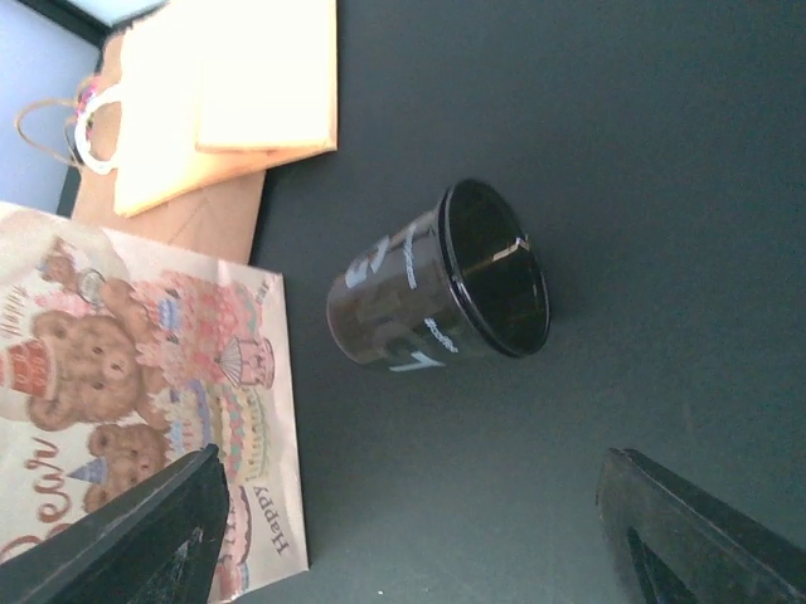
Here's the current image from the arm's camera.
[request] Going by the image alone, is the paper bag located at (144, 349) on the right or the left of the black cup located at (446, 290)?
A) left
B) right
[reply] A)
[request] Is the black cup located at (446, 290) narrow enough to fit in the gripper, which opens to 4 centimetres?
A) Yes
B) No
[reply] B)
